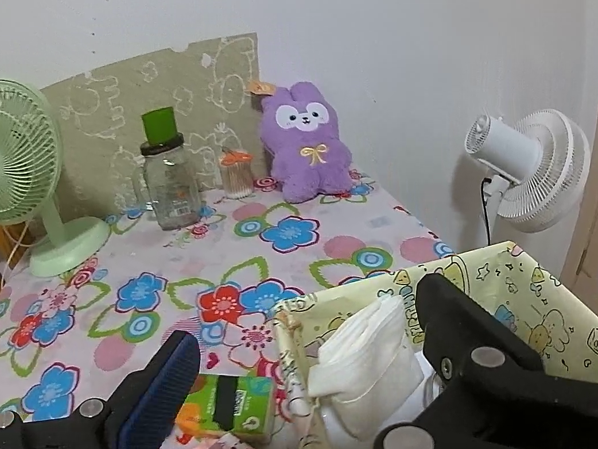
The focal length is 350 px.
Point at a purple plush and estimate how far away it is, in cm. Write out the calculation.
Location: (298, 130)
Edges: (270, 152), (338, 132)
Span in the image = √((338 − 270)² + (152 − 132)²) = 71 px
True span ≈ 11.8 cm
Distance from the camera = focal length × true span / span in the image = 350 × 11.8 / 71 = 58.2 cm
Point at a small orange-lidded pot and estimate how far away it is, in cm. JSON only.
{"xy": [235, 162], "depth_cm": 54.9}
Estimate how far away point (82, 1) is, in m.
0.40
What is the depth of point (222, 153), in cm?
63.7
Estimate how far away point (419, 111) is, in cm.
73.3
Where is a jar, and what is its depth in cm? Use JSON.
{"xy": [164, 183], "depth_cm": 48.3}
